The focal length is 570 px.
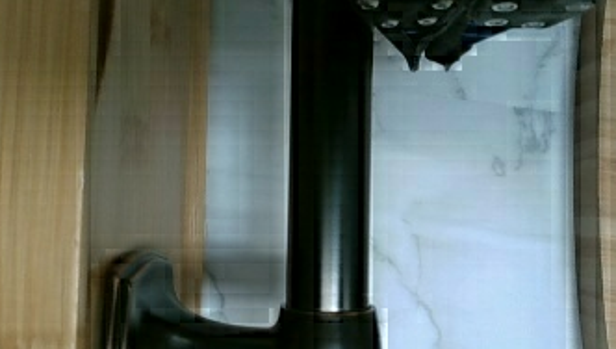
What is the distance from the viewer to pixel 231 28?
220 millimetres

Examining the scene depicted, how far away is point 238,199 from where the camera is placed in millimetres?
217

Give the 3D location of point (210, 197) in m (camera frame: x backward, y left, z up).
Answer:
(-0.217, 0.037, -0.009)

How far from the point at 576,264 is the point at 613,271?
0.046ft

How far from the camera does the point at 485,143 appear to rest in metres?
0.218

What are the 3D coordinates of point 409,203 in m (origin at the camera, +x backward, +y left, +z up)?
(-0.217, -0.038, -0.011)

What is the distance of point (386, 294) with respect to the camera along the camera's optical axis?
215 millimetres

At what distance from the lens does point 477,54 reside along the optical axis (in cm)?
22.0

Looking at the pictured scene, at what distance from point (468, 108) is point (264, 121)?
0.078 m

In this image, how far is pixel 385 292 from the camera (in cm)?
21.5

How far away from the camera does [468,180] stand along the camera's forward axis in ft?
0.713

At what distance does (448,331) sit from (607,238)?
66mm

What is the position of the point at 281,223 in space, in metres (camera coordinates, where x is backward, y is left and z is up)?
(-0.217, 0.010, -0.019)

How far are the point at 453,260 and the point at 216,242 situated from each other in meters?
0.090

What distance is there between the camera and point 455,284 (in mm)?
215

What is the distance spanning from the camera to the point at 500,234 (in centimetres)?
21.6

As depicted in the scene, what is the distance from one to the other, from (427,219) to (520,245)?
36 millimetres

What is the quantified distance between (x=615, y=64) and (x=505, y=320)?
0.103 m
